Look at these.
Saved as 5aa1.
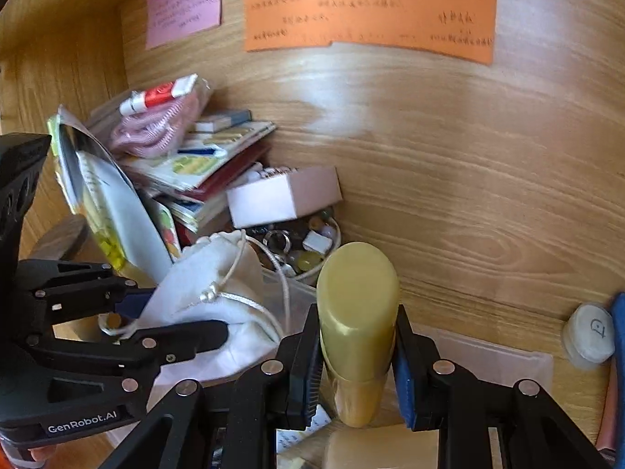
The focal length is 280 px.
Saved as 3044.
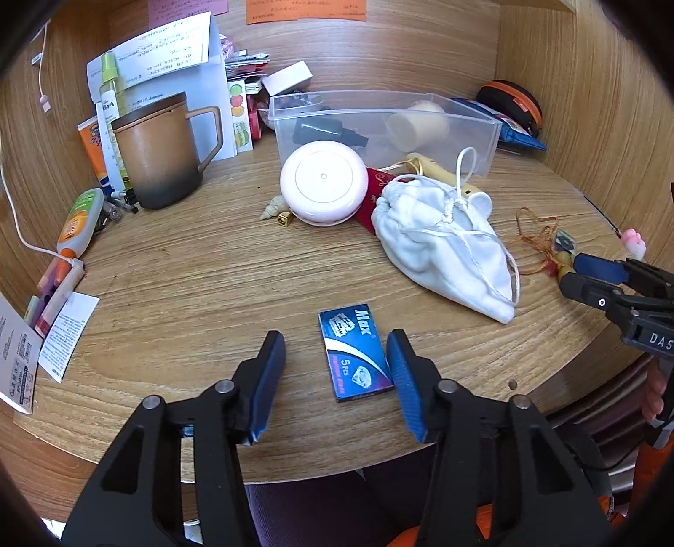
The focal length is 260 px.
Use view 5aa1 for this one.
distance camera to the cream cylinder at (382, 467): 0.106 m
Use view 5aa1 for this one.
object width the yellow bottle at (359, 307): 0.023 m
